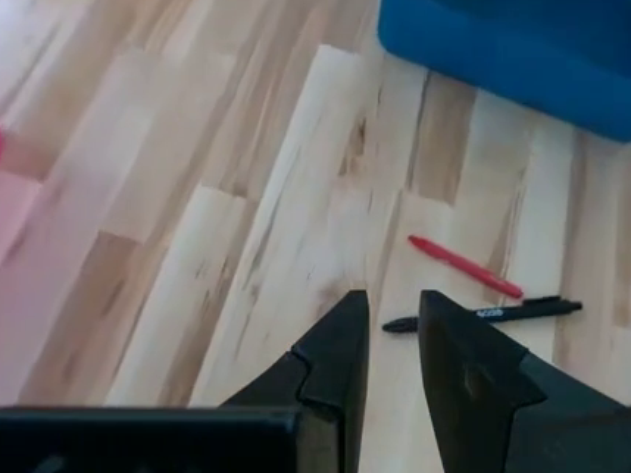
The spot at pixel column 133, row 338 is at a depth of 29.3 cm.
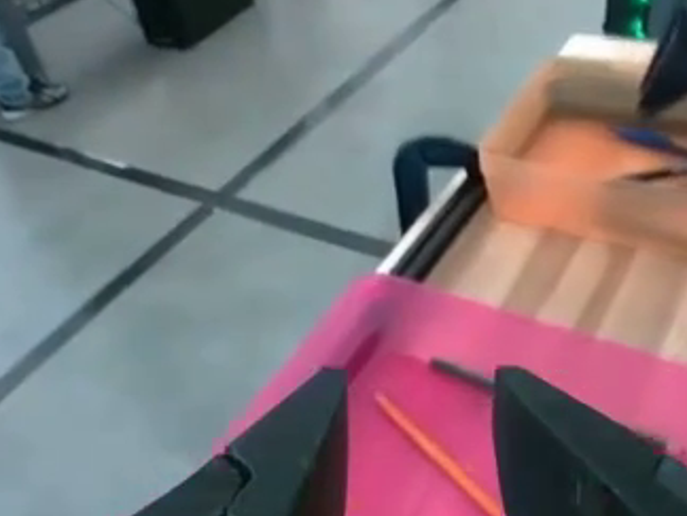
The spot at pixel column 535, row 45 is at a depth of 276.3 cm.
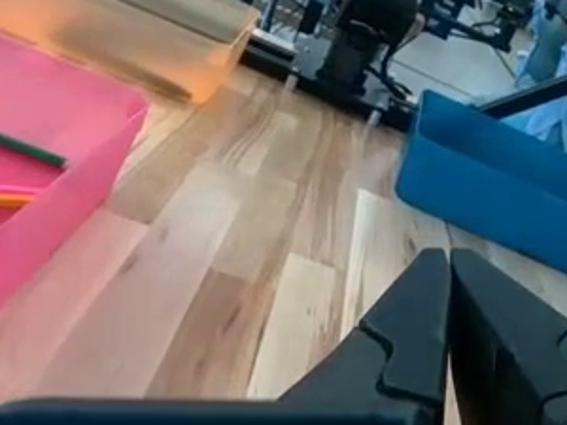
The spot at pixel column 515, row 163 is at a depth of 70.9 cm.
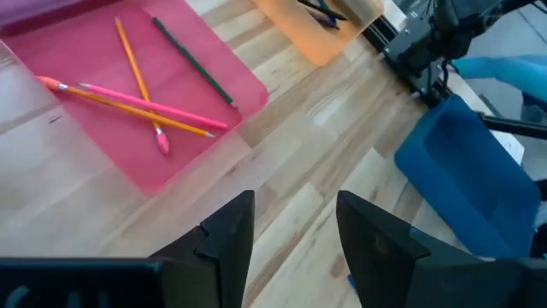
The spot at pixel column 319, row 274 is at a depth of 36.2 cm.
